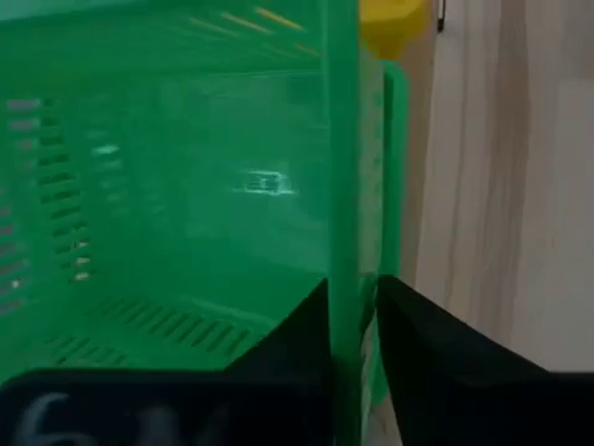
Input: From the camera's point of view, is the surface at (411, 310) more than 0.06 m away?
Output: Yes.
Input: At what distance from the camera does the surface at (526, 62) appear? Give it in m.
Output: Around 0.299 m.
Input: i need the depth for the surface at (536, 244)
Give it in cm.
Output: Depth: 29.2 cm.
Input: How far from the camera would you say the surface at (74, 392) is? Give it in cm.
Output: 3.6 cm from the camera.
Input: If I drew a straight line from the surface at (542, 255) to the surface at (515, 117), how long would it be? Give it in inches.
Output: I'd say 4.3 in.
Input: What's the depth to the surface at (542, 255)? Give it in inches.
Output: Approximately 11.4 in.
